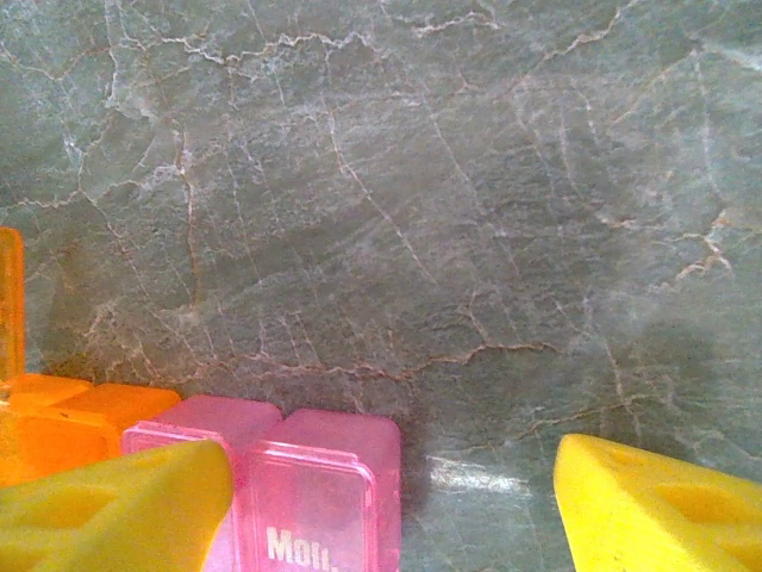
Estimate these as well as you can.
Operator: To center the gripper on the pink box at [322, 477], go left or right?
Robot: Left, judging by the image.
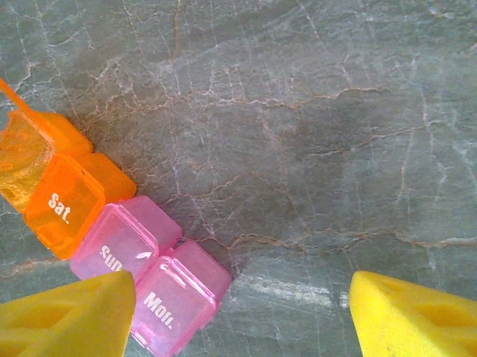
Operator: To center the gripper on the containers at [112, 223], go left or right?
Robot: Left, judging by the image.
